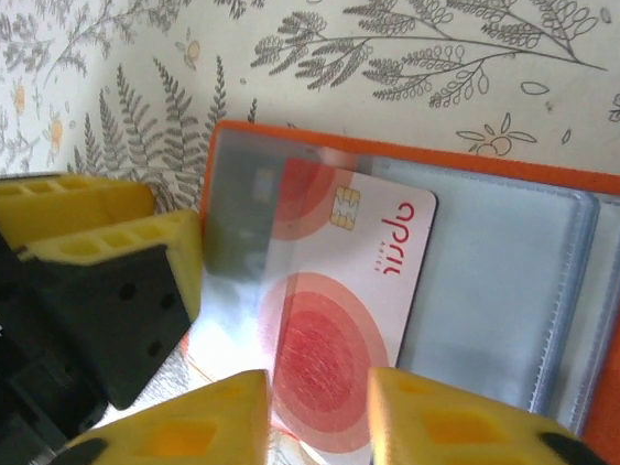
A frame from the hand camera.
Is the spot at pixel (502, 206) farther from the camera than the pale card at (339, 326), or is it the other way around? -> The pale card at (339, 326)
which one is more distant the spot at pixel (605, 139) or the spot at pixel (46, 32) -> The spot at pixel (46, 32)
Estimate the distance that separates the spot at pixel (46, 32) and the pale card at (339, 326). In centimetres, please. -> 25.6 cm
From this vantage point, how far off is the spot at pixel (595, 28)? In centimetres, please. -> 9.7 cm
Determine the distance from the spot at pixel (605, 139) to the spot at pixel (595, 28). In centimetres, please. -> 2.6 cm
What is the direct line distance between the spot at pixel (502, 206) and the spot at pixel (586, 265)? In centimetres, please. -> 2.1 cm
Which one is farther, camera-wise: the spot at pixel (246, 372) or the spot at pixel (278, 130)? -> The spot at pixel (278, 130)
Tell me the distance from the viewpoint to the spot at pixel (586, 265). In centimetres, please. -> 9.1 cm
